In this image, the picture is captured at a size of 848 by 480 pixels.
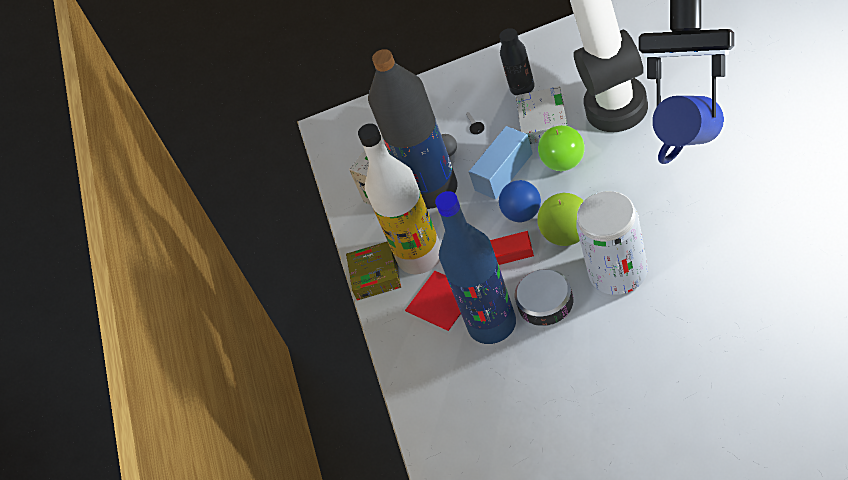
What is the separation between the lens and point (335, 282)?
113.31 inches

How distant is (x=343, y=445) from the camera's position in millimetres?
2617

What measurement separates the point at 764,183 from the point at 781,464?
1.567 feet

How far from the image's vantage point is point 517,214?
6.571 feet

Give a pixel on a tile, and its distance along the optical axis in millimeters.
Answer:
(435, 302), 1987 millimeters

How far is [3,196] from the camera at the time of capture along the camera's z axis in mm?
3318

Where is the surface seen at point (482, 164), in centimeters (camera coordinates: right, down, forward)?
(9.4, -12.2, 206.9)

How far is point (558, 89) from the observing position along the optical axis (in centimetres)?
215.8

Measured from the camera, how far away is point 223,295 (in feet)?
7.50

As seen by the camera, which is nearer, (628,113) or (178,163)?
(628,113)

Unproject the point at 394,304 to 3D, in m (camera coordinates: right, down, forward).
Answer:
(-0.046, 0.101, 2.008)

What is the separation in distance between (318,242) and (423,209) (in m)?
1.04

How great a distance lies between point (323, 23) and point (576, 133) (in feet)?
4.97

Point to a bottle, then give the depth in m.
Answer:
[474, 275], 1.784 m

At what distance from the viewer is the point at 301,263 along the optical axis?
9.632 feet

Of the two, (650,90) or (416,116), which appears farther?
(650,90)

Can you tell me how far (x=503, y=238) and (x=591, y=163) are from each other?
207 mm

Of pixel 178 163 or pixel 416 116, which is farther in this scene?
pixel 178 163

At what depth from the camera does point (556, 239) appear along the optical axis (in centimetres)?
195.5
